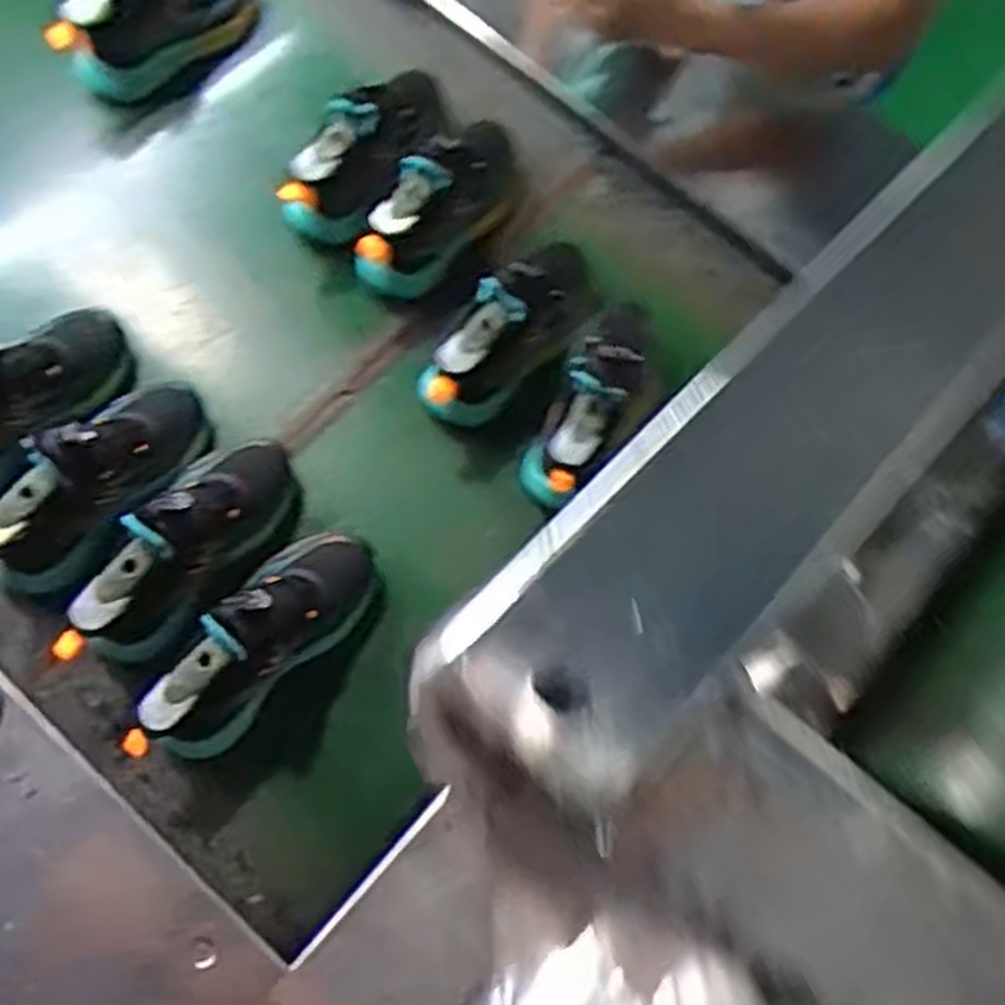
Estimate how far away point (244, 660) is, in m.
0.741
